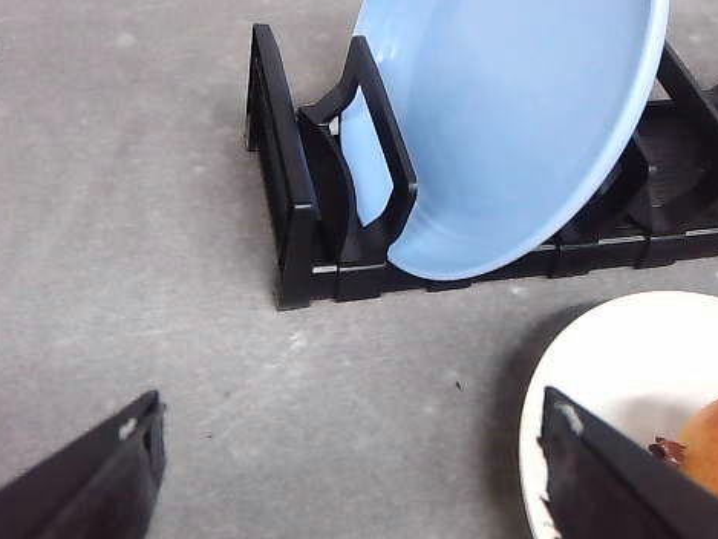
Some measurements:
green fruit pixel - Can't see any green fruit.
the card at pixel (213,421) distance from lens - Not in view.
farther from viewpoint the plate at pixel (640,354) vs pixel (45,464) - The plate at pixel (640,354).
